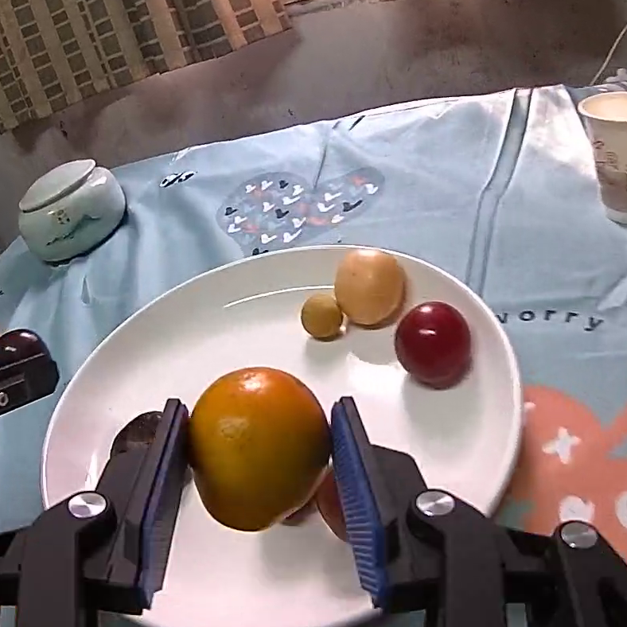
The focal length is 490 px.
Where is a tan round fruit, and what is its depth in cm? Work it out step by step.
Pixel: (369, 287)
Endpoints: (360, 324), (378, 250)
Size in the image = √((378 - 360)² + (324 - 250)²) = 76 px
True size ≈ 4.5 cm
Depth = focal length × true size / size in the image = 490 × 4.5 / 76 = 29.0 cm
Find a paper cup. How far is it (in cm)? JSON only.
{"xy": [625, 126], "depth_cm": 24.2}
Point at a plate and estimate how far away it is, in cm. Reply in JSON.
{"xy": [280, 585], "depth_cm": 18.3}
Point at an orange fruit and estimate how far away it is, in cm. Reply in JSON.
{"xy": [258, 427], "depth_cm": 11.3}
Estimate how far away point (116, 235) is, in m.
0.56
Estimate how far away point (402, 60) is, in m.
0.93
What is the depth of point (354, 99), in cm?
102.2
